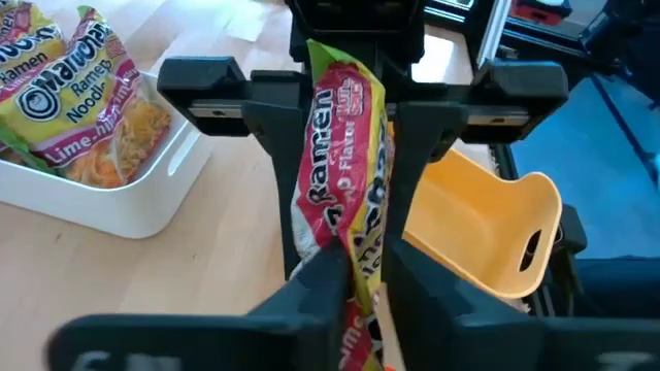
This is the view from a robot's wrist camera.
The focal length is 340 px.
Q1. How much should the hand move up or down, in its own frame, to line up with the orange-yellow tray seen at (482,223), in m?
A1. Down by 0.10 meters

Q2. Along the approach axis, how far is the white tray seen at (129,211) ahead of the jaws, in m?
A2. 0.11 meters

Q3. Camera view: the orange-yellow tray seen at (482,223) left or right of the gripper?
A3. Right

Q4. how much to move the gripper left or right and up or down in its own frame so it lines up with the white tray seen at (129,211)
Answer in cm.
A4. Left by 15 centimeters; down by 4 centimeters

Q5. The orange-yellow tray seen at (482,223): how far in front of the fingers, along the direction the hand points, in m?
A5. 0.22 meters

